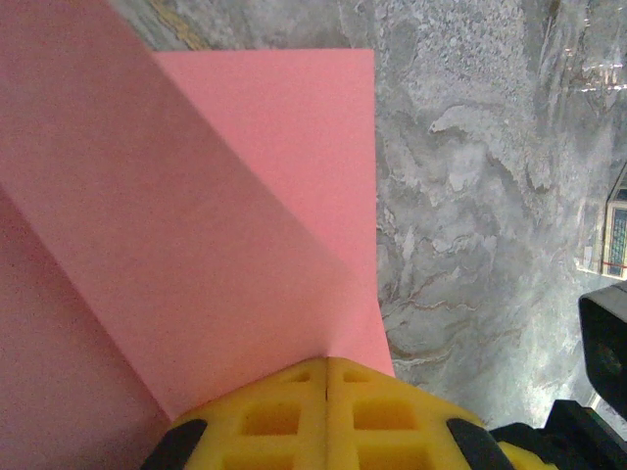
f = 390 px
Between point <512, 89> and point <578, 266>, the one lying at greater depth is point <578, 266>.
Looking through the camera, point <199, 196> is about 2.4 inches away.
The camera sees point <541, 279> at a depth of 8.5 inches.
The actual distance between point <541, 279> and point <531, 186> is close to 2.8 inches.
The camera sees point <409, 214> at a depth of 4.2 inches.
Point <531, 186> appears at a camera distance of 6.8 inches.
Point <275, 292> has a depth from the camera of 3.0 inches.
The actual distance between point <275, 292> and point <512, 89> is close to 4.7 inches.
